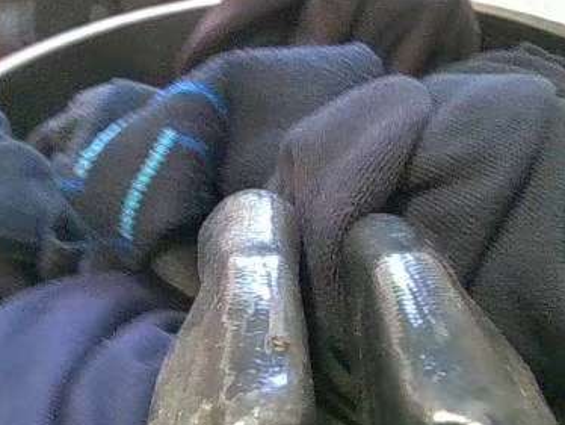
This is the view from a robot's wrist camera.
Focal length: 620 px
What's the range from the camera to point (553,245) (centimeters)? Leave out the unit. 9.8
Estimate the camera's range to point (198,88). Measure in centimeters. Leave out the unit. 12.4
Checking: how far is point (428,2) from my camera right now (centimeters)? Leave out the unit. 21.3
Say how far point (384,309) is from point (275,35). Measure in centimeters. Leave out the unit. 17.2
